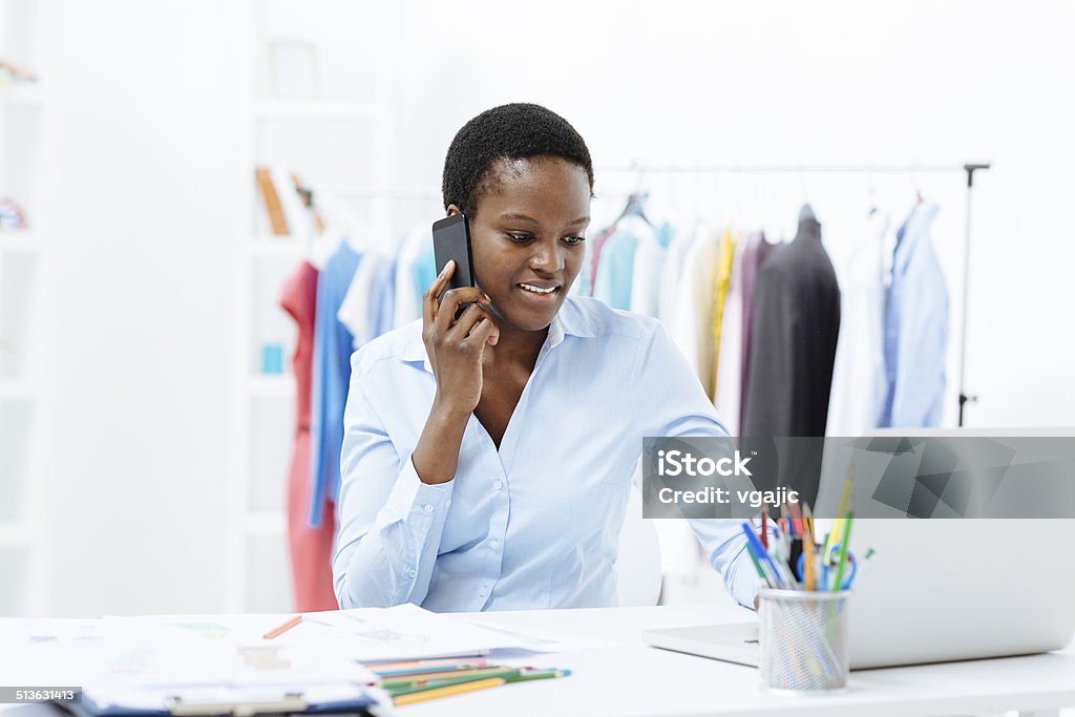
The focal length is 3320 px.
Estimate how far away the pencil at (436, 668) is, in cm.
309.9
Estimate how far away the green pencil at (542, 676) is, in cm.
312.2
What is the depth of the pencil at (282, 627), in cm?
326.3
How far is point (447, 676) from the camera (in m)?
3.09
